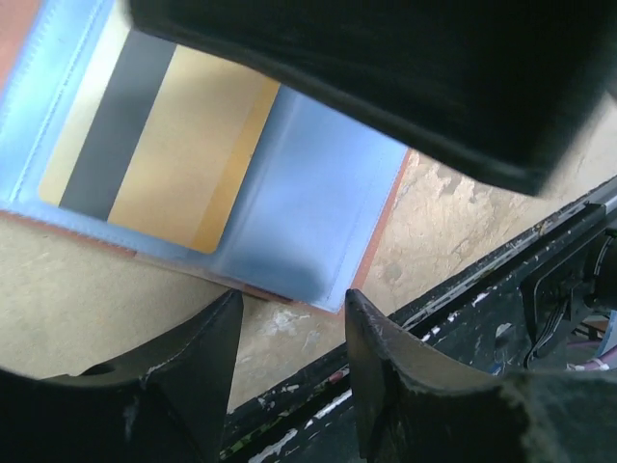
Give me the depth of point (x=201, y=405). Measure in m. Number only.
0.090

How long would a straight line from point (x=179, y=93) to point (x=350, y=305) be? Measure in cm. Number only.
8.9

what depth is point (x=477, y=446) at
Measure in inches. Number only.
1.7

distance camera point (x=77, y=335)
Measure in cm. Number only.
12.5

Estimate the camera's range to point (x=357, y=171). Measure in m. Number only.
0.165

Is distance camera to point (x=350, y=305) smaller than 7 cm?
No.

